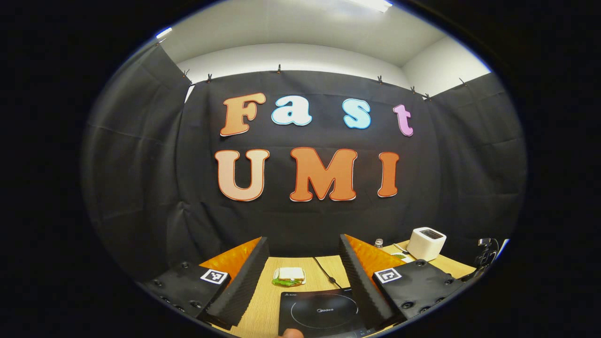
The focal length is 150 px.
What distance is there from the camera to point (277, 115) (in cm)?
80.5

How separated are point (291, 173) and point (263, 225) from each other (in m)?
0.355

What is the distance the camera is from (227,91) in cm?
82.1

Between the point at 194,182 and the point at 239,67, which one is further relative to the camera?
the point at 239,67

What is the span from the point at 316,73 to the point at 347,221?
3.720 ft

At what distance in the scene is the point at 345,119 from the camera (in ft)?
2.663

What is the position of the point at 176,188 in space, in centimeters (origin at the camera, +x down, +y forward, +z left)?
(12.0, 64.4, 71.3)

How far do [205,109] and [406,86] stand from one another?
2.135m

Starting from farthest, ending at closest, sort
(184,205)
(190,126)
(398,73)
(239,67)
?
(398,73)
(239,67)
(190,126)
(184,205)

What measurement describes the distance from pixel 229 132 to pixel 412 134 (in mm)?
1218

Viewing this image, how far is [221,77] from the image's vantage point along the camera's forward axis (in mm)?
834

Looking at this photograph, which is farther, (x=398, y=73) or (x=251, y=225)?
(x=398, y=73)

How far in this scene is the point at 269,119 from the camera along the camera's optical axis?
2.620 feet

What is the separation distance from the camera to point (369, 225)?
31.10 inches

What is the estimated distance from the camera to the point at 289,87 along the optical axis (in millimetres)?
838

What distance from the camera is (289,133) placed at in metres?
0.793

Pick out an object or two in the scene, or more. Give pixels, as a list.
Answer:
- induction cooktop (324,313)

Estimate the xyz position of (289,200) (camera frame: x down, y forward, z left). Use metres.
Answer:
(0.175, 0.764, 0.053)
